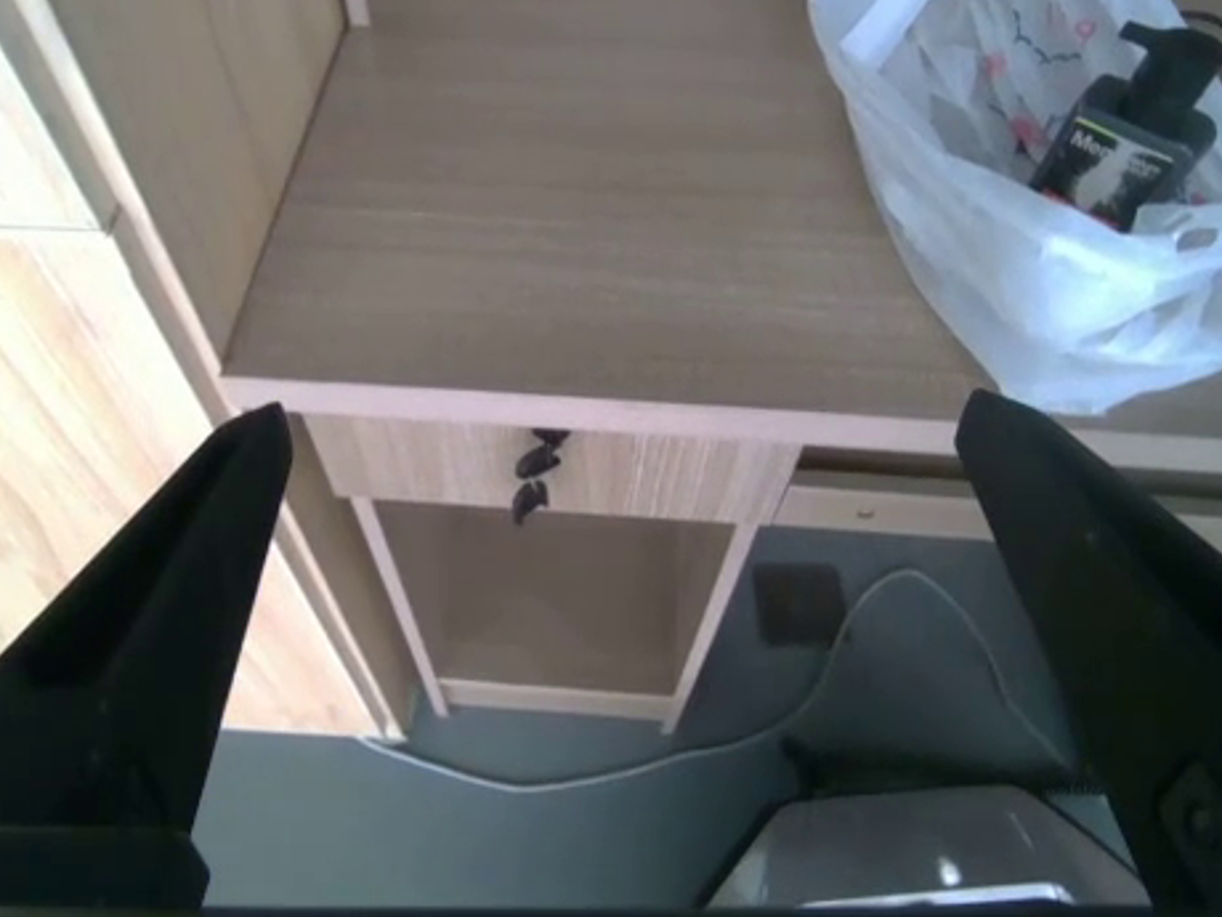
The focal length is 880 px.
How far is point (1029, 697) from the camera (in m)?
1.093
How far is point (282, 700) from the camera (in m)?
0.891
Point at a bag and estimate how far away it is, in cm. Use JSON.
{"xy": [1098, 314], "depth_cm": 38.8}
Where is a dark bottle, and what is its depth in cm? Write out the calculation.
Pixel: (1133, 142)
Opposite edges: (1086, 91), (1199, 157)
Span in the image = √((1199 - 1086)² + (157 - 91)²) = 131 px
Actual span ≈ 6.1 cm
Distance = focal length · actual span / span in the image = 880 · 6.1 / 131 = 41.0 cm
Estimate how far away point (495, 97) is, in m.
0.596
